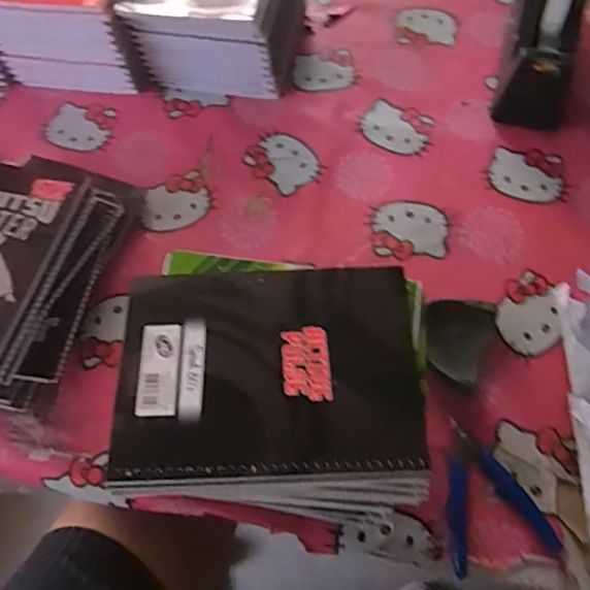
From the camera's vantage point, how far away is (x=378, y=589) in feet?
3.606

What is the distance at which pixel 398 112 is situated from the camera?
2.259ft

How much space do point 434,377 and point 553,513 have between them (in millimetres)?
144

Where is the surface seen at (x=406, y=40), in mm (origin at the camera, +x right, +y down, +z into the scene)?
(142, -323, 750)

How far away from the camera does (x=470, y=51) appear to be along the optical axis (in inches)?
29.09

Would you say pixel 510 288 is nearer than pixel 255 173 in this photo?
Yes

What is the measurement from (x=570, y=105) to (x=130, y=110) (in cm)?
55.1

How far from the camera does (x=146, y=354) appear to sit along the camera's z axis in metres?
0.403

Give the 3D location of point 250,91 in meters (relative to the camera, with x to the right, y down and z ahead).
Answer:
(-0.054, -0.244, 0.708)

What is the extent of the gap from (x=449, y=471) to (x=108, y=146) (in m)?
0.511

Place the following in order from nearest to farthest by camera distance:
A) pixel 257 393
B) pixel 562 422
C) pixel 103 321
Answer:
pixel 257 393 < pixel 562 422 < pixel 103 321

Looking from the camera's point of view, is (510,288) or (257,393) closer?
(257,393)

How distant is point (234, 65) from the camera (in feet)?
2.240

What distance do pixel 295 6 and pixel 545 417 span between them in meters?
0.535

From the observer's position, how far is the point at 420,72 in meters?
0.722

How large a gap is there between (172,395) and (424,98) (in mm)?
489

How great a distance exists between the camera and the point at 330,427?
0.373 m

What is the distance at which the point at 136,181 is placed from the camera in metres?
0.655

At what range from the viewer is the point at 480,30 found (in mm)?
755

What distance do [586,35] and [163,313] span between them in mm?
645

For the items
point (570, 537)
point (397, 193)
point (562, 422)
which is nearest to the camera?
point (570, 537)

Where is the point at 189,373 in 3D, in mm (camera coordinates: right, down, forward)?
(-71, 53, 394)
